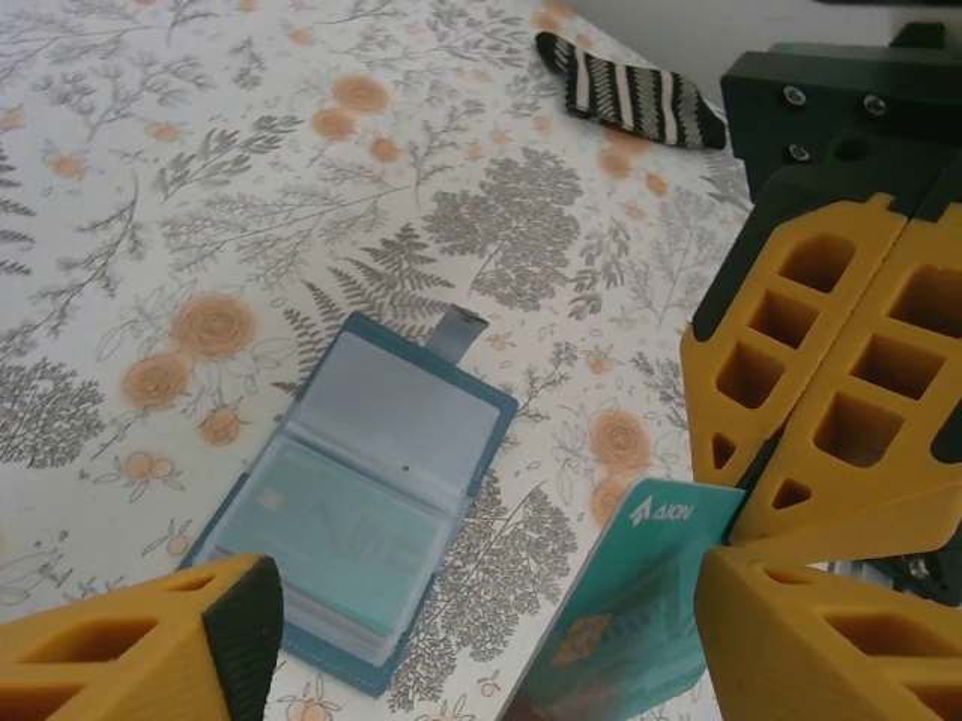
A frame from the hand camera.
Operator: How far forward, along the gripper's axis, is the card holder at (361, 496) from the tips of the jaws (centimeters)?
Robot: ~15.8 cm.
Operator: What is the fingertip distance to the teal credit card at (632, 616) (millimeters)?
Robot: ~25 mm.
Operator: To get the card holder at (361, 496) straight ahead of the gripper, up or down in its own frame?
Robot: Down.
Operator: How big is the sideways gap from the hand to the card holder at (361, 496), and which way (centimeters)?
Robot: Left: 5.8 cm.
